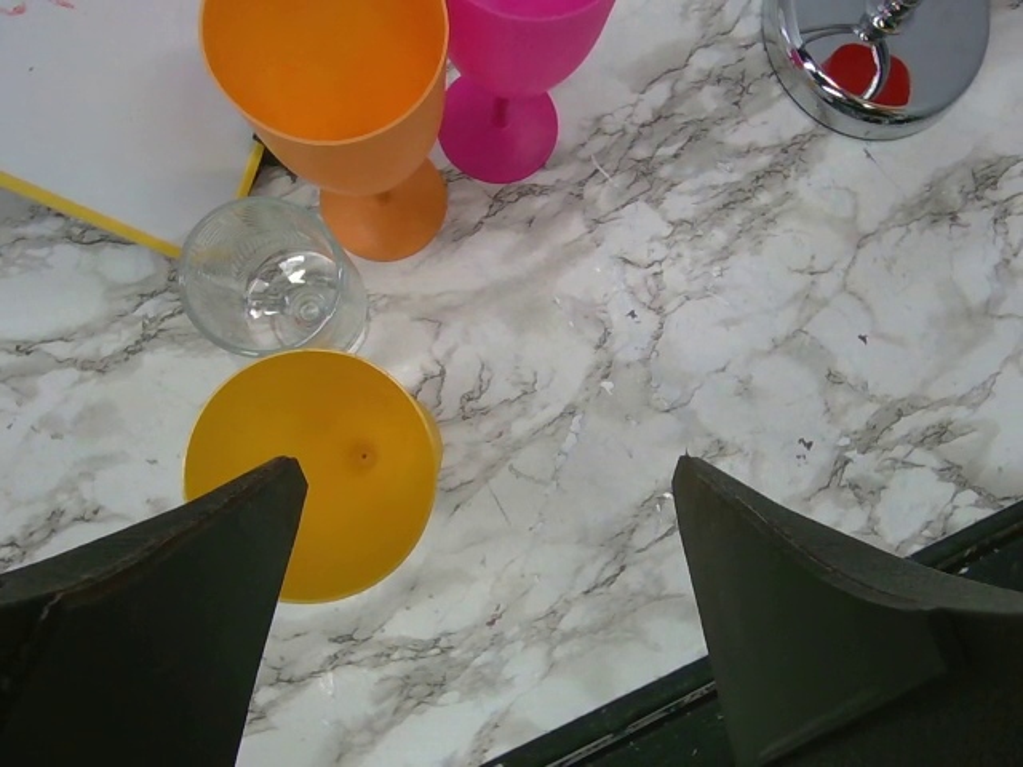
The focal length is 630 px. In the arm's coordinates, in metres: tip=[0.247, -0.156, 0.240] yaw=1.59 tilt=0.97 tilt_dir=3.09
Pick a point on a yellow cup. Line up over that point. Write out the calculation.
Yellow cup: at (325, 408)
Spot straight below the gripper: (467, 459)
Gap right in the image ≈ -0.058 m
Gap up in the image ≈ 0.021 m
Image right, in the arm's axes = (cos(yaw), sin(yaw)) = (cos(1.59), sin(1.59)) = (-0.019, 1.000)
Image up, in the arm's axes = (-sin(yaw), cos(yaw)) = (-1.000, -0.019)
Move = gap right * image right + gap up * image up = -0.058 * (-0.019, 1.000) + 0.021 * (-1.000, -0.019) = (-0.020, -0.058) m
New position = tip + move = (0.247, -0.156) + (-0.020, -0.058) = (0.227, -0.214) m
Distance to move = sqrt((-0.020)^2 + (-0.058)^2) = 0.061 m
Lined up before moving (within 0.02 m)? 0.061 >= 0.02, so no
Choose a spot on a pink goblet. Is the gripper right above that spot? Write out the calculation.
Pink goblet: at (513, 48)
Spot straight below the gripper: (467, 459)
Gap right in the image ≈ 0.014 m
Gap up in the image ≈ 0.161 m
Image right, in the arm's axes = (cos(yaw), sin(yaw)) = (cos(1.59), sin(1.59)) = (-0.019, 1.000)
Image up, in the arm's axes = (-sin(yaw), cos(yaw)) = (-1.000, -0.019)
Move = gap right * image right + gap up * image up = 0.014 * (-0.019, 1.000) + 0.161 * (-1.000, -0.019) = (-0.161, 0.011) m
New position = tip + move = (0.247, -0.156) + (-0.161, 0.011) = (0.086, -0.145) m
Distance to move = sqrt((-0.161)^2 + 0.011^2) = 0.161 m
Lined up (within 0.02 m)? 0.161 >= 0.02, so no
